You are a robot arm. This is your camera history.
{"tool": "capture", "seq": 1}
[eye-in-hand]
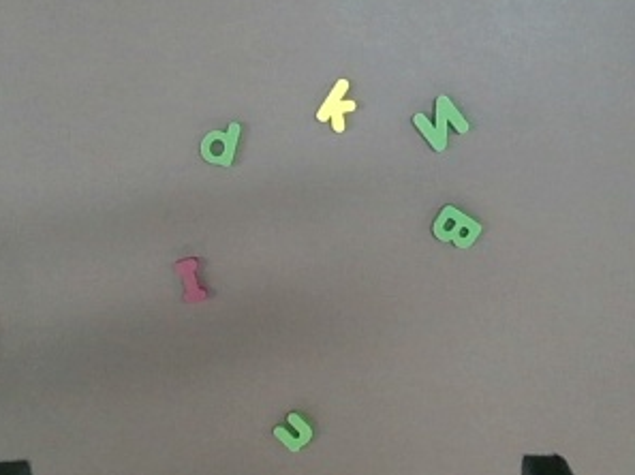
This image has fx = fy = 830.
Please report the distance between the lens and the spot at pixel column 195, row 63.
Looks like 581 mm.

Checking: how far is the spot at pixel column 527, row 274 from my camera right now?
It's about 595 mm away.

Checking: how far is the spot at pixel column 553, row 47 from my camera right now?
The spot at pixel column 553, row 47 sits about 565 mm away.

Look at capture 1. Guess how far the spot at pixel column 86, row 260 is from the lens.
Roughly 611 mm from the viewpoint.

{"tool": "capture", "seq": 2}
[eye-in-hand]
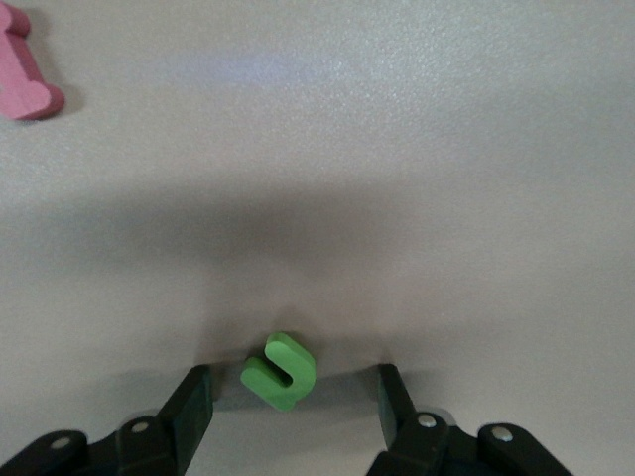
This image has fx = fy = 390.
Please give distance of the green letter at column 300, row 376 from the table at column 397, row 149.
Just about 88 mm.

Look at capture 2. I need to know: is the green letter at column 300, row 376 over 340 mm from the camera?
no

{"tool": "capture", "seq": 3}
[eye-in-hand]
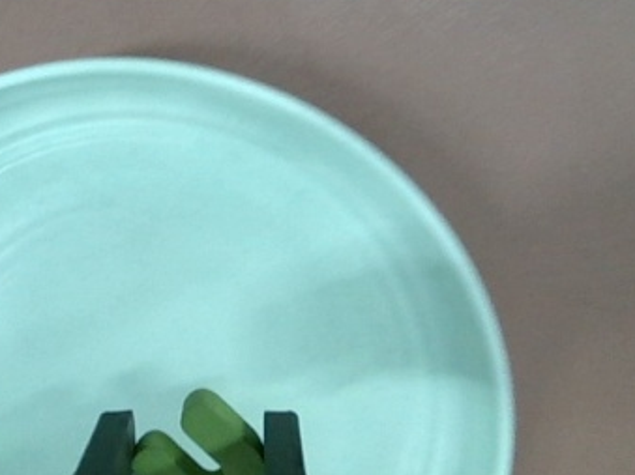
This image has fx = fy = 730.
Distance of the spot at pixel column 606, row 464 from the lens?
About 232 mm.

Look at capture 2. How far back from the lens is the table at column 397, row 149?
It's about 129 mm away.

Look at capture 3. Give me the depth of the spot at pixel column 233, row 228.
201 mm from the camera.

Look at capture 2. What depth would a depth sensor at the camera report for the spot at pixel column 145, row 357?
Close to 148 mm.

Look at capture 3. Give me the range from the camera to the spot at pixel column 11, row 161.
About 190 mm from the camera.

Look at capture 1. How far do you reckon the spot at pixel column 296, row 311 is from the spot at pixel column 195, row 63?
I get 192 mm.

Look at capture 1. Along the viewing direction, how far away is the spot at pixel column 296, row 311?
It's about 610 mm away.

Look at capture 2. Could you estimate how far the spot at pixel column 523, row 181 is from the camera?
Maybe 132 mm.

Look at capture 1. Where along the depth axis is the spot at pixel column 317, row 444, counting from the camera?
The spot at pixel column 317, row 444 sits about 628 mm away.

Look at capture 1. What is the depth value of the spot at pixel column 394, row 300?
It's roughly 605 mm from the lens.

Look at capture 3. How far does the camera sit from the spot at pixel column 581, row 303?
Around 219 mm.

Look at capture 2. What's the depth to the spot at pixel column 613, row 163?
It's about 130 mm away.

